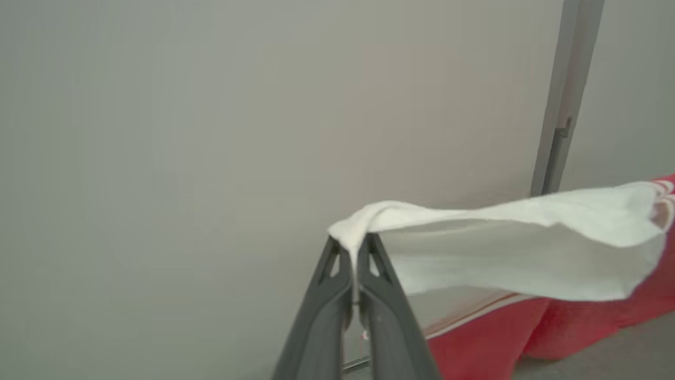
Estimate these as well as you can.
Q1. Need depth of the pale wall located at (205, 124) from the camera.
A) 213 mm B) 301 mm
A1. B)

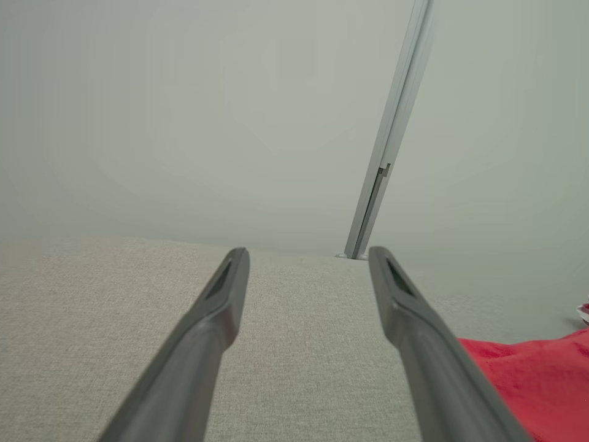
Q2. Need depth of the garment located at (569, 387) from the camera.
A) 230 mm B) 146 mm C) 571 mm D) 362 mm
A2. A)

